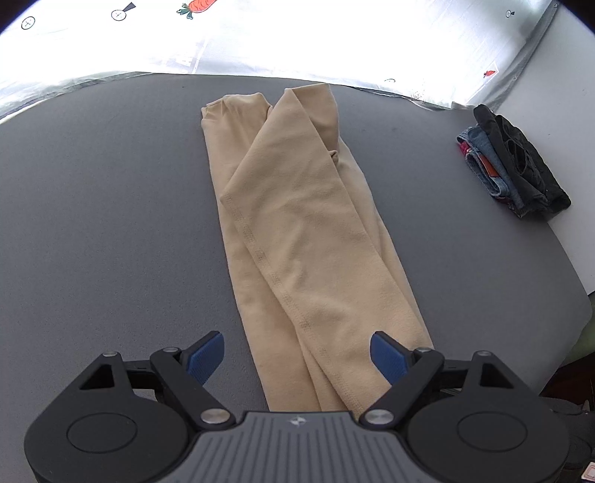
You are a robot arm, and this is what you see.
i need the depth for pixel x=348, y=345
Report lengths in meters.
About 0.218 meters.

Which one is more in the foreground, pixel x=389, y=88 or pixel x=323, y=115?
Pixel x=323, y=115.

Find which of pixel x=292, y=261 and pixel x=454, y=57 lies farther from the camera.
Pixel x=454, y=57.

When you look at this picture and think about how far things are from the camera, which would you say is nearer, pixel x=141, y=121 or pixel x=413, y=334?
Pixel x=413, y=334.

